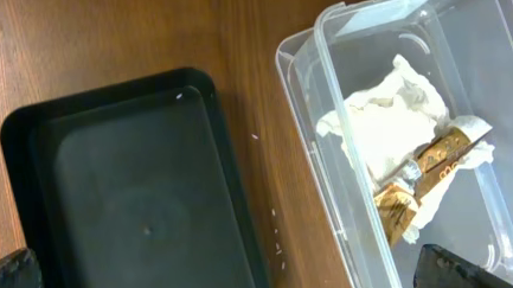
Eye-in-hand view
Prompt: Am I, at my fingertips, closer than 0.5 meters to the black tray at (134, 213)?
Response: yes

